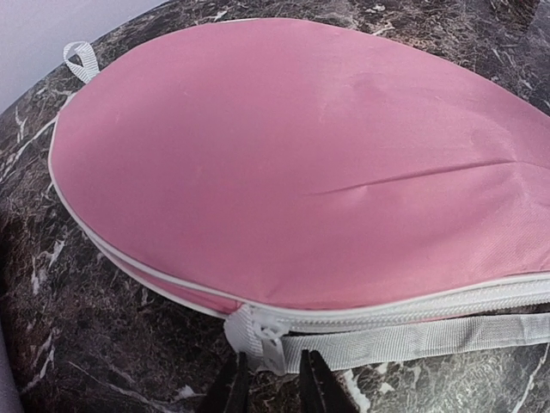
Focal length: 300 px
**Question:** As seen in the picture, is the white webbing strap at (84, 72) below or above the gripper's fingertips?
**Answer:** above

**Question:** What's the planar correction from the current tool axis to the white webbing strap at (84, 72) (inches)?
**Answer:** 7.2 left, 4.5 up

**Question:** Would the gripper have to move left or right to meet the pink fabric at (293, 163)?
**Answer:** right

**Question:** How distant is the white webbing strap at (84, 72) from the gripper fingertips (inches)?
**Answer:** 11.6

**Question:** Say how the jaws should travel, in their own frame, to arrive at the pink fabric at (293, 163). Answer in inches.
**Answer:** 0.4 right, 1.8 up, 3.4 forward

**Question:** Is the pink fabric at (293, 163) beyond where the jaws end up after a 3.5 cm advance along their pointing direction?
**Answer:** yep

